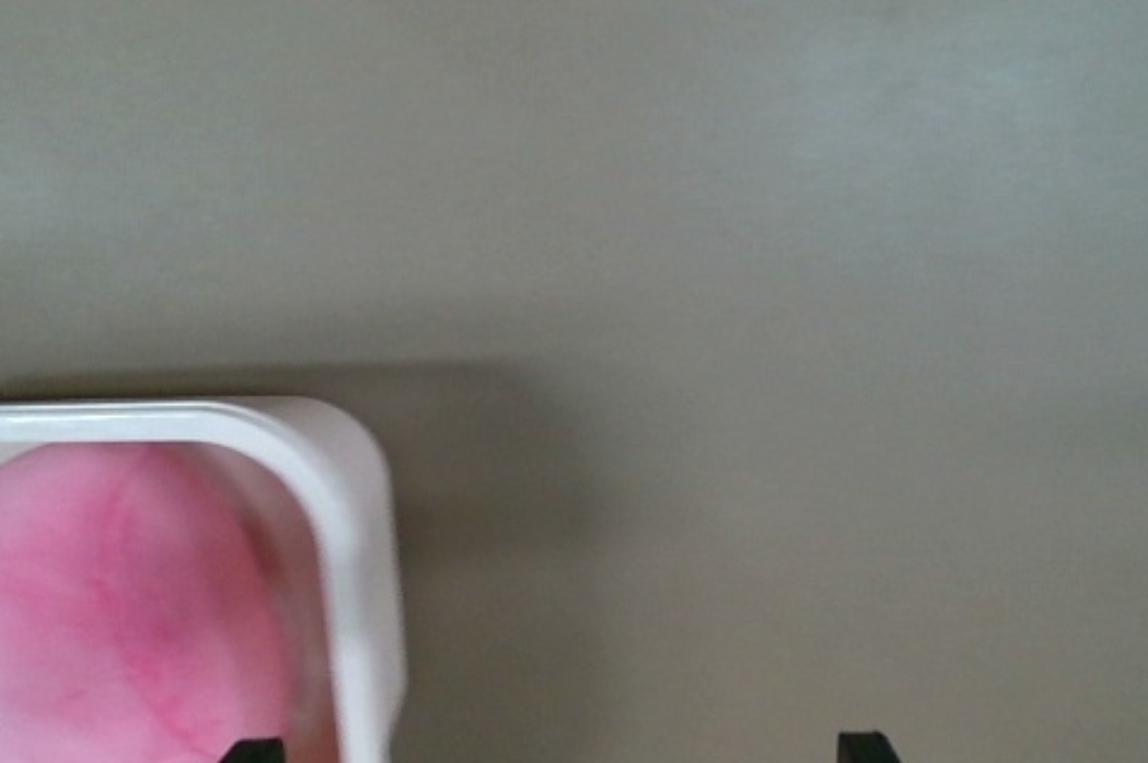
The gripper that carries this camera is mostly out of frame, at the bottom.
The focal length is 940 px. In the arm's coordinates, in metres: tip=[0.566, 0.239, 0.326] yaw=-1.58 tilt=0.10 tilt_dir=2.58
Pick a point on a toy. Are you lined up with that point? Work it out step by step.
Toy: at (102, 626)
Where the gripper would land: (631, 405)
Gap right in the image ≈ -0.203 m
Gap up in the image ≈ -0.062 m
Image right, in the arm's axes = (cos(yaw), sin(yaw)) = (cos(-1.58), sin(-1.58)) = (-0.009, -1.000)
Image up, in the arm's axes = (-sin(yaw), cos(yaw)) = (1.000, -0.009)
Move = gap right × image right + gap up × image up = -0.203 × (-0.009, -1.000) + (-0.062) × (1.000, -0.009) = (-0.060, 0.204) m
Target = tip + move = (0.566, 0.239) + (-0.060, 0.204) = (0.506, 0.443) m
Length of the move = √((-0.060)² + 0.204²) = 0.213 m
Lined up (within 0.02 m)? 0.213 ≥ 0.02, so no
